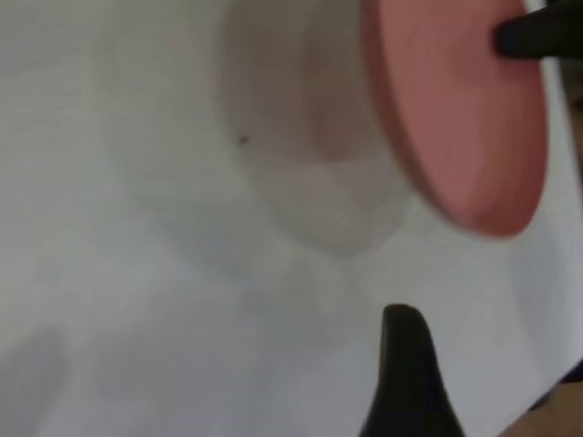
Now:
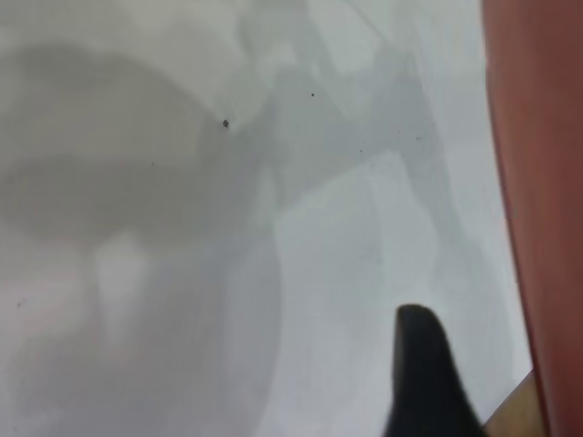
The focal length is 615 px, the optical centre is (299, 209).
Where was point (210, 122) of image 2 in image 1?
[229, 169]
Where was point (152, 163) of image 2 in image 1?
[184, 202]
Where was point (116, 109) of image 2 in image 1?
[157, 163]
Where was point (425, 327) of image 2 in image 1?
on the gripper
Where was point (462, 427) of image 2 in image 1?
on the gripper
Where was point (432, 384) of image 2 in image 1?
on the gripper
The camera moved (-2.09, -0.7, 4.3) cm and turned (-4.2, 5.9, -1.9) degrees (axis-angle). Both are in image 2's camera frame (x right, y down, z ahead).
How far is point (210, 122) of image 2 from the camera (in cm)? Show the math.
Match in image 1: (229, 169)
Lens distortion: small
With the camera's turn undone = (229, 169) rotated by (4.2, -5.9, 1.9) degrees = (165, 119)
Disparity in x = 165 - 210 = -45 px
Pixels from centre = 165 - 299 = -134 px
Depth = (focal length × move right - pixels from centre × move ahead) / disparity = (615 × (-2.09) - (-134) × 4.3) / (-45) = (-1285.35 - (-576.2)) / (-45) = -709.15 / (-45) = 15.8 cm
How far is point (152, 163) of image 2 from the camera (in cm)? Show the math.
Match in image 1: (184, 202)
Lens distortion: small
With the camera's turn undone = (184, 202) rotated by (4.2, -5.9, 1.9) degrees = (117, 151)
Disparity in x = 117 - 152 = -35 px
Pixels from centre = 117 - 299 = -182 px
Depth = (focal length × move right - pixels from centre × move ahead) / disparity = (615 × (-2.09) - (-182) × 4.3) / (-35) = (-1285.35 - (-782.6)) / (-35) = -502.75 / (-35) = 14.4 cm
